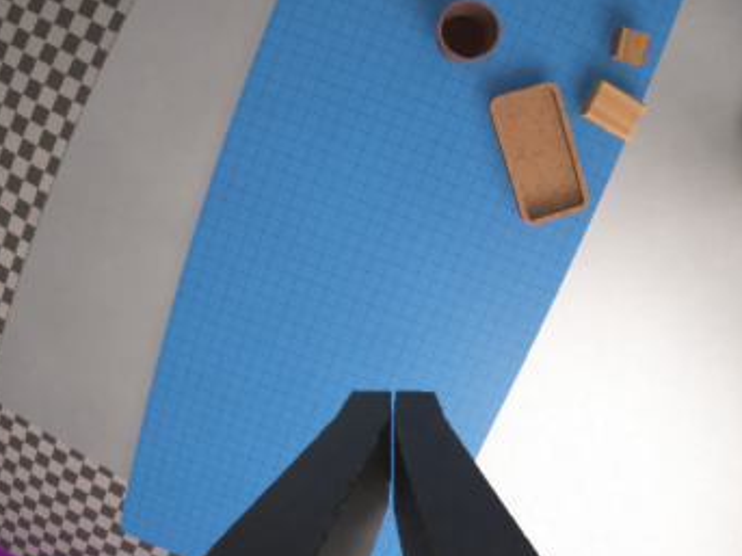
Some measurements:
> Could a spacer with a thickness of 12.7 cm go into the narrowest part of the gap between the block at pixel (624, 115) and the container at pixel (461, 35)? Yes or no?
no
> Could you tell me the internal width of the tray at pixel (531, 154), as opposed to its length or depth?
~3.6 cm
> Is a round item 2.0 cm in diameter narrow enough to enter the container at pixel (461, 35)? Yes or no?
yes
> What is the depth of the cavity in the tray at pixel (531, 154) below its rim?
~0.8 cm
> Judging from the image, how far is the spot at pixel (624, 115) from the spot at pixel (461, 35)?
~10.7 cm
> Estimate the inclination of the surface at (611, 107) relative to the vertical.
~90 degrees
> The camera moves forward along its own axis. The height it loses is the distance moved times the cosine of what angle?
~16 degrees
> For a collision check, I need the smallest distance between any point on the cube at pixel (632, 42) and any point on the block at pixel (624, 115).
~1.6 cm
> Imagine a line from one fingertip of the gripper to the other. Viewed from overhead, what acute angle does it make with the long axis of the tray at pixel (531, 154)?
~72 degrees
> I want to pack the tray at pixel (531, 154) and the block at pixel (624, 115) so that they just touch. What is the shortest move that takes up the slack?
~0.9 cm
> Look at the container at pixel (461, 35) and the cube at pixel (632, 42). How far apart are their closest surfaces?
~7.6 cm
